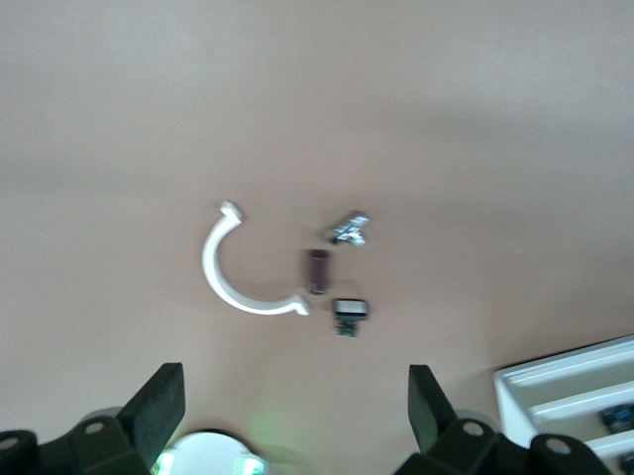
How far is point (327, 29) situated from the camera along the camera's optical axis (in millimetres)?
443

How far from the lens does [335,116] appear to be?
18.99 inches

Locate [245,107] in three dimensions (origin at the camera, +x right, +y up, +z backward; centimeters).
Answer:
(-9.3, 16.7, -47.5)

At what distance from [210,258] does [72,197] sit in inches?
7.91

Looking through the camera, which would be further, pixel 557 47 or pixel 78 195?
pixel 78 195

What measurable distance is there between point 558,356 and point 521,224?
0.261 meters

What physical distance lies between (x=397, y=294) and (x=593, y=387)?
1.152 ft

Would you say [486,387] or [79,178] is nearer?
[79,178]

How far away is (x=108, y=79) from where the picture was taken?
459 mm

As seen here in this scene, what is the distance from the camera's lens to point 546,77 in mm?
470

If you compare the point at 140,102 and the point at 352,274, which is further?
the point at 352,274

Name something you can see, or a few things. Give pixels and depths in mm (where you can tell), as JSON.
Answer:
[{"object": "white half-ring", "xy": [212, 264]}, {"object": "button", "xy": [349, 314], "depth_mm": 569}]

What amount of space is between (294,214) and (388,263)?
0.158 m

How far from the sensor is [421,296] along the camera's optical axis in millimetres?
593

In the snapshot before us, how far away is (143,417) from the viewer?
0.382 ft

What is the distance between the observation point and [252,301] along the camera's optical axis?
1.917ft

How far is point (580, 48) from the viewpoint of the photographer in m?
0.458

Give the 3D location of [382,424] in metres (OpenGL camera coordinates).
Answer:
(0.115, -0.335, -0.701)
